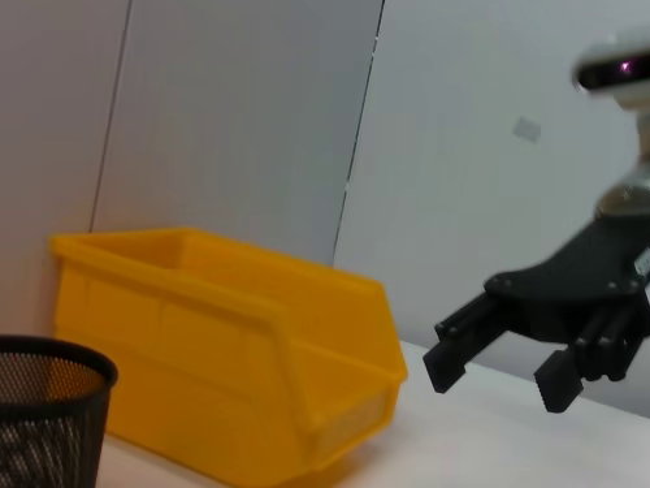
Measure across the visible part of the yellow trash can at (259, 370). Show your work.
Real span ≈ 23.7 cm
Edge pixels: (56, 313), (394, 408)
Apparent span = √((394 - 56)² + (408 - 313)²) = 351 px
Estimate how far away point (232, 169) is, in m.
0.706
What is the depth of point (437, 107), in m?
0.902
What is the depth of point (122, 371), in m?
0.513
